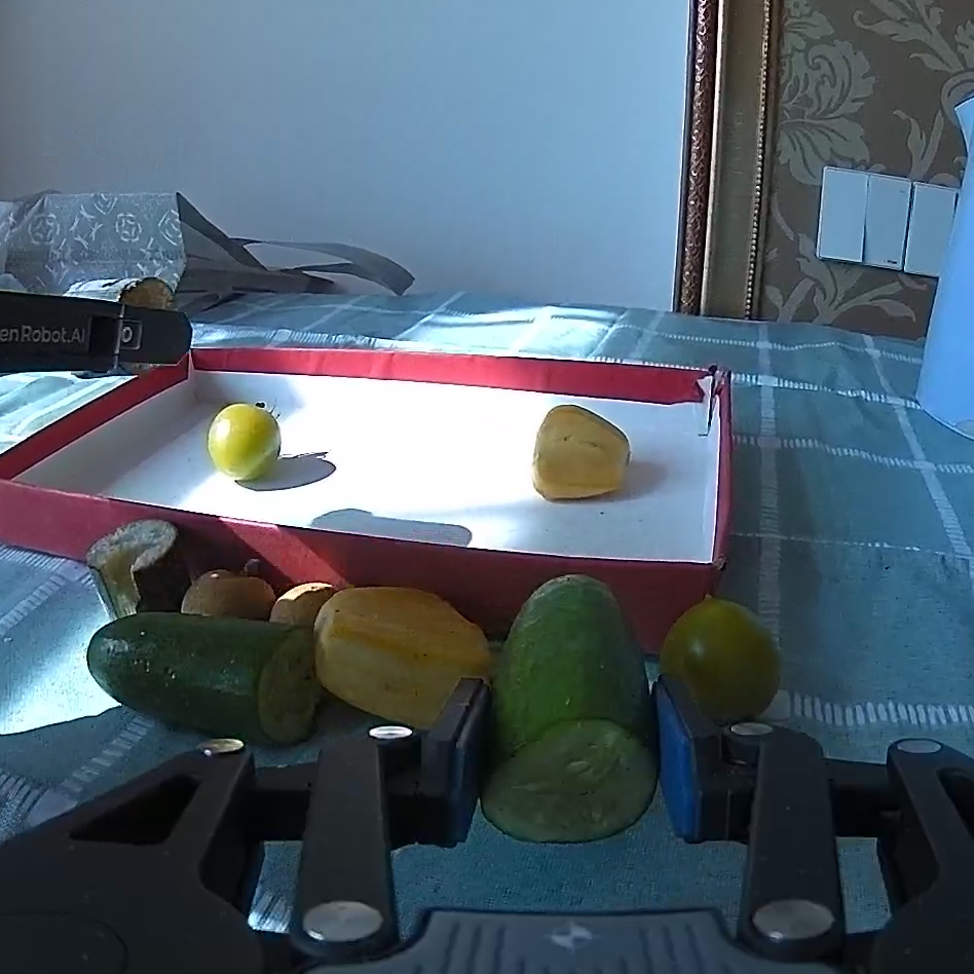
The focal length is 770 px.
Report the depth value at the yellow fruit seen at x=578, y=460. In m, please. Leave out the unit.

0.324

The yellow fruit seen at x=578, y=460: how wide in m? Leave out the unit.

0.041

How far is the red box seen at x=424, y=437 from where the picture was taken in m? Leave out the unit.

0.379

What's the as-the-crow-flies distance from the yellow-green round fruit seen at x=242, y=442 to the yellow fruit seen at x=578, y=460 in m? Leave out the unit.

0.150

